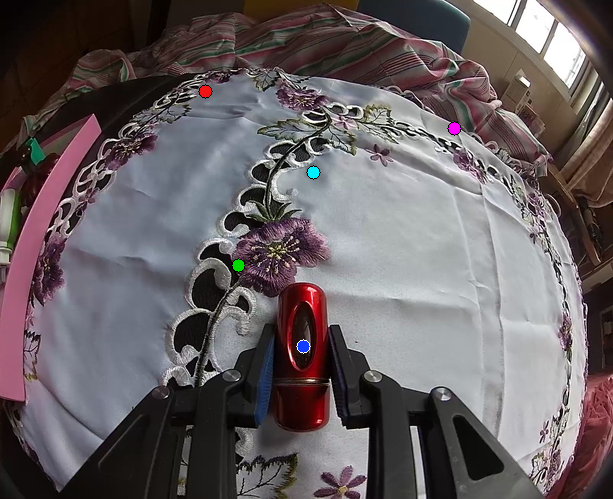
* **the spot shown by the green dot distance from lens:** 13.6 centimetres
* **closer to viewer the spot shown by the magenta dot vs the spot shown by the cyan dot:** the spot shown by the cyan dot
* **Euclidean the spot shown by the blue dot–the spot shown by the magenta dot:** 38.6 centimetres
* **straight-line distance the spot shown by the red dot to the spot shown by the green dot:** 25.2 centimetres
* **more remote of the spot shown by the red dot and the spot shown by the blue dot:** the spot shown by the red dot
